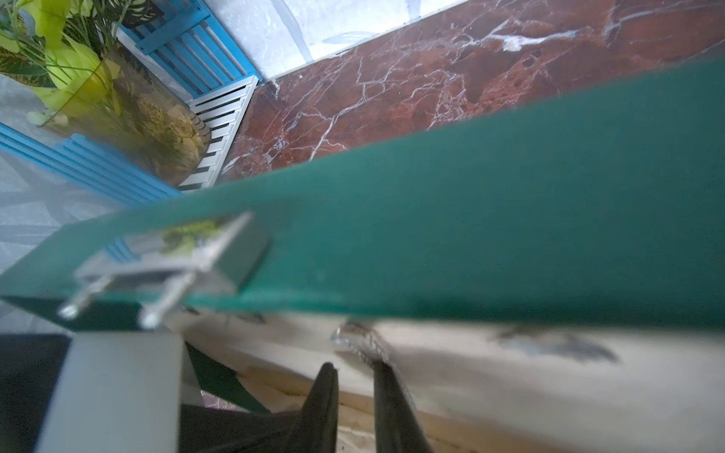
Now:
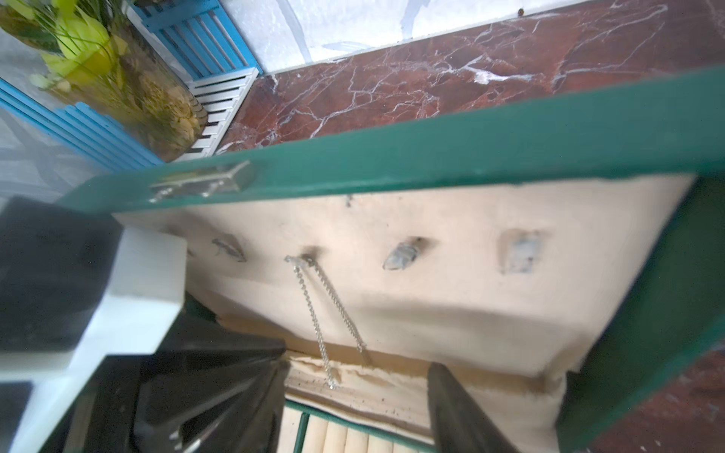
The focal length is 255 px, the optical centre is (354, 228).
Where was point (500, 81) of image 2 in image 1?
[535, 45]
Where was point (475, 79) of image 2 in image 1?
[504, 47]
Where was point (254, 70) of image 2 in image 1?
[253, 78]
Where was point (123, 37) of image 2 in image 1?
[115, 60]
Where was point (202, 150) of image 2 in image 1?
[208, 168]
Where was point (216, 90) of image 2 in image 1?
[217, 105]
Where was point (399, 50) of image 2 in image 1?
[408, 31]
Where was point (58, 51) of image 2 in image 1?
[52, 85]
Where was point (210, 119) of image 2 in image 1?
[213, 135]
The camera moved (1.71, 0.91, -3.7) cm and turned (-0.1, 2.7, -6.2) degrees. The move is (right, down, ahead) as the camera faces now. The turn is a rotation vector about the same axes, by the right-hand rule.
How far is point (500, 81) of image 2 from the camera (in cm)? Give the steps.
In image 1: (535, 45)
Lens distortion: small, but non-square pixels can throw off triangulation
Depth by eye ≈ 31.6 cm
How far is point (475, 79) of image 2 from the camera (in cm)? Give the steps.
In image 1: (504, 47)
Lens distortion: small, but non-square pixels can throw off triangulation
Depth by eye ≈ 33.1 cm
